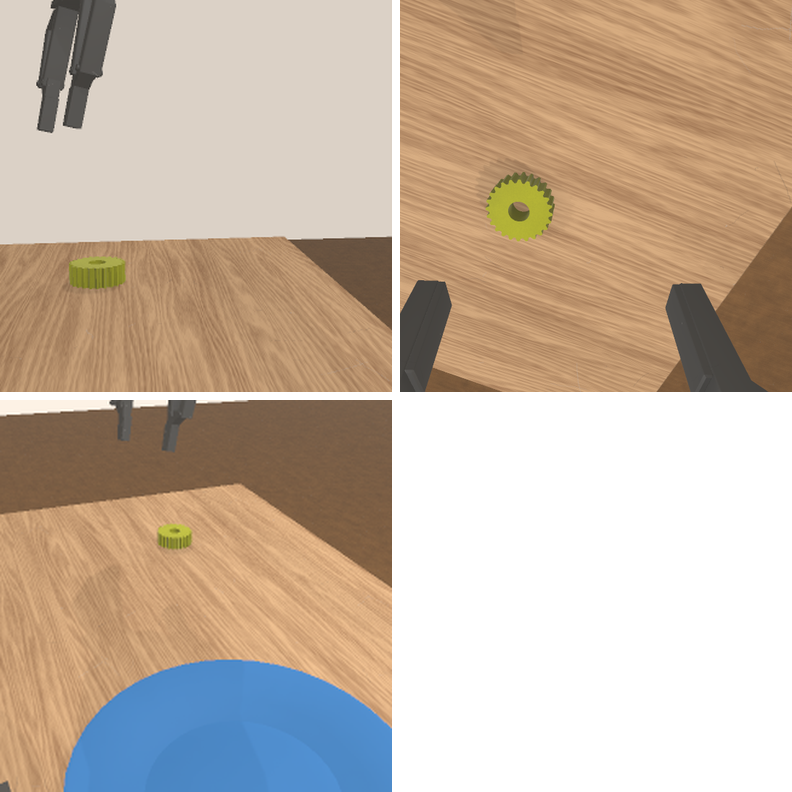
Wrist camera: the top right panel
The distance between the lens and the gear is 21.1 centimeters.
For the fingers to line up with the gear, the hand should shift 2.7 centimeters left.
